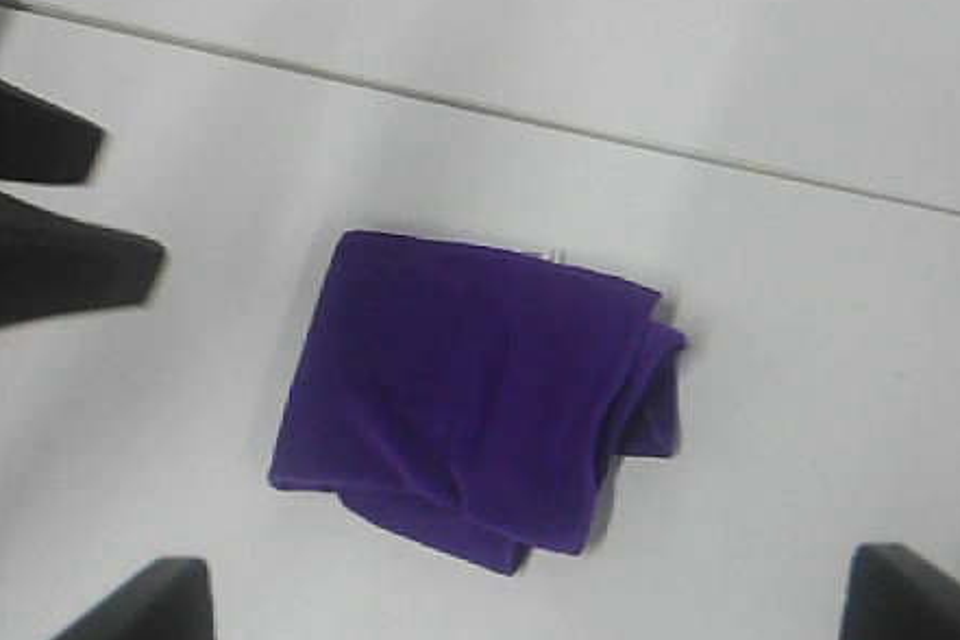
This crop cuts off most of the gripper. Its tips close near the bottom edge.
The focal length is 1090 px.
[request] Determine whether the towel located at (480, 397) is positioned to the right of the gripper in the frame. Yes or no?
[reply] No.
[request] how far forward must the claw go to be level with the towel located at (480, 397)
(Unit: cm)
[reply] 35.4 cm forward.
